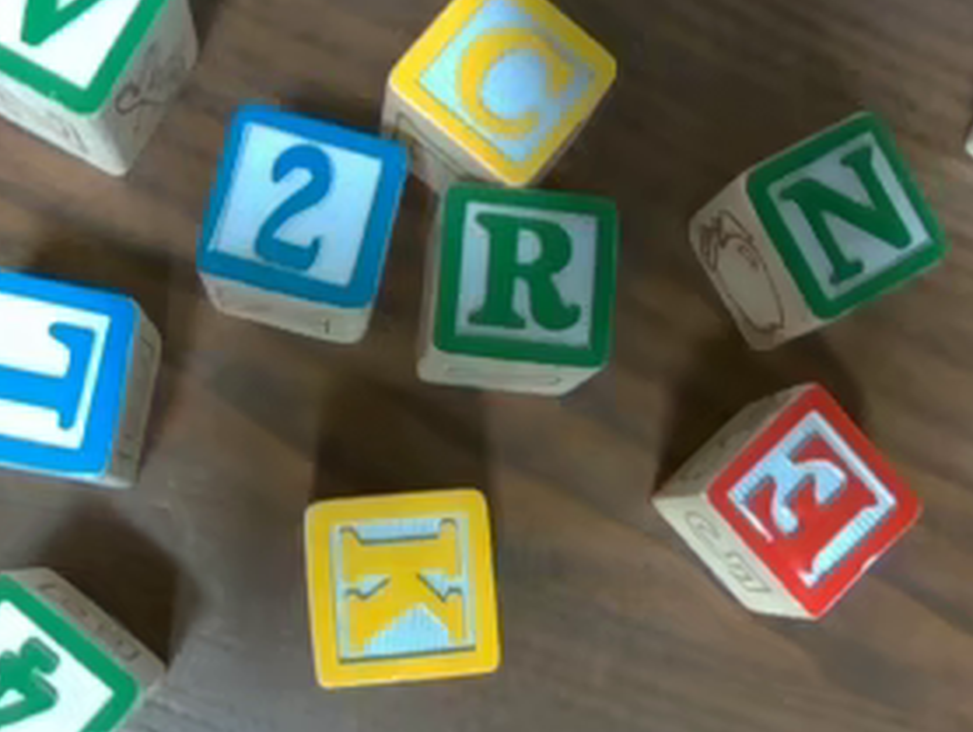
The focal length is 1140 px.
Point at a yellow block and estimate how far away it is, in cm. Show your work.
Location: (404, 628)
Edge pixels: (394, 495), (409, 680)
Size in the image = √((409 - 394)² + (680 - 495)²) = 186 px
True size ≈ 3.0 cm
Depth = focal length · true size / size in the image = 1140 · 3.0 / 186 = 18.4 cm
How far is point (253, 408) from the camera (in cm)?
21.4
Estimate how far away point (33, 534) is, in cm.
20.8
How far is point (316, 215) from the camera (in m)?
0.19
